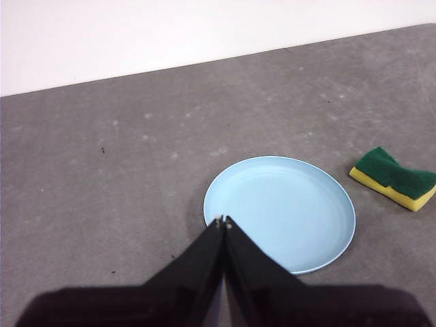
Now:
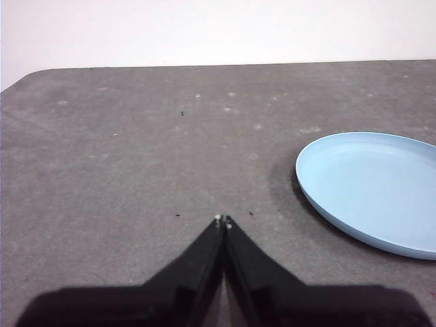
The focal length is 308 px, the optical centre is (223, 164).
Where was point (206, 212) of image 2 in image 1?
[137, 264]
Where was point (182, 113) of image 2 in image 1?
[102, 150]
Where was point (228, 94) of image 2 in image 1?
[145, 116]
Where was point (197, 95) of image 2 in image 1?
[115, 122]
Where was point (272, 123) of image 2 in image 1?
[186, 149]
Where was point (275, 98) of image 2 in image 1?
[188, 115]
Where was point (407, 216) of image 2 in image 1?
[286, 235]
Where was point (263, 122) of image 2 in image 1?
[178, 149]
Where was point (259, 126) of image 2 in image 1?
[176, 154]
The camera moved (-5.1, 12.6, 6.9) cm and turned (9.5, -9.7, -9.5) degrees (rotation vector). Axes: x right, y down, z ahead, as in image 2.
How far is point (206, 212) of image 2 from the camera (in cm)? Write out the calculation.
In image 1: (137, 264)
Lens distortion: small
Corrected for the turn = (137, 264) rotated by (-9.5, 9.7, 9.5) degrees = (167, 307)
Disparity in y = 307 - 212 = 95 px
Pixels from centre = 307 - 164 = 143 px
Depth = (focal length * move down - pixels from centre * move ahead) / disparity = (308 * 12.6 - 143 * 6.9) / 95 = (3880.8 - 986.7) / 95 = 2894.1 / 95 = 30.5 cm
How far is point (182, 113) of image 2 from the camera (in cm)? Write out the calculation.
In image 1: (102, 150)
Lens distortion: small
Corrected for the turn = (102, 150) rotated by (-9.5, 9.7, 9.5) degrees = (158, 186)
Disparity in y = 186 - 113 = 73 px
Pixels from centre = 186 - 164 = 22 px
Depth = (focal length * move down - pixels from centre * move ahead) / disparity = (308 * 12.6 - 22 * 6.9) / 73 = (3880.8 - 151.8) / 73 = 3729 / 73 = 51.1 cm
